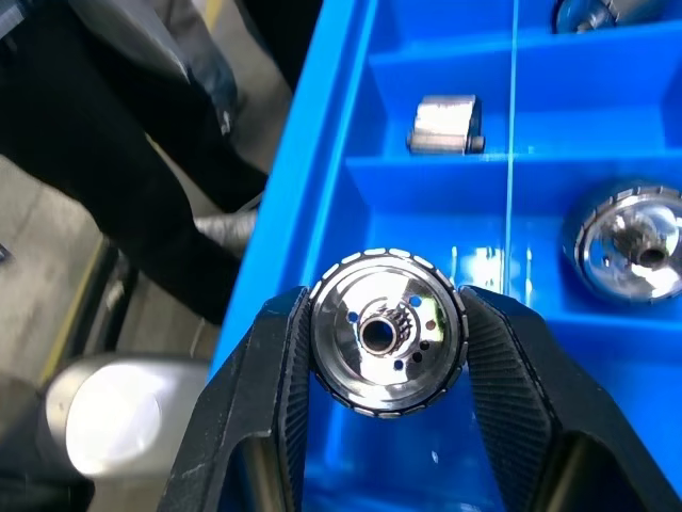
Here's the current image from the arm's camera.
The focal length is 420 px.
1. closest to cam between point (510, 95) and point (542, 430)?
point (542, 430)
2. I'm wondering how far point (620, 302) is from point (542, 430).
0.087 m
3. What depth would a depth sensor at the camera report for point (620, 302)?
0.127 m
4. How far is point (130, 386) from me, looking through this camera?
0.299 m
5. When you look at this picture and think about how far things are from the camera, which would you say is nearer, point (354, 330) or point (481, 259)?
point (354, 330)
